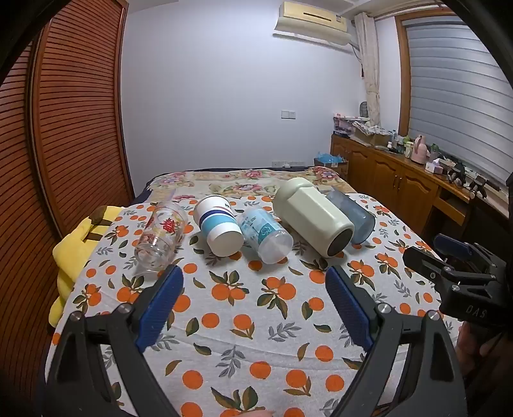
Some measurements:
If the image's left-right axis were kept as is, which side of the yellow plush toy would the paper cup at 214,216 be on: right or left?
right
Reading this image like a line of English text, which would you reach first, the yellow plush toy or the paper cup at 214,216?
the yellow plush toy
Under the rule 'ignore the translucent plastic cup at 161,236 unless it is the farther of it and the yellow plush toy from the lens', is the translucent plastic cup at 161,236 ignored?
yes
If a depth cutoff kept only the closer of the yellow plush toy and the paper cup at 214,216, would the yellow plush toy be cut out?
yes
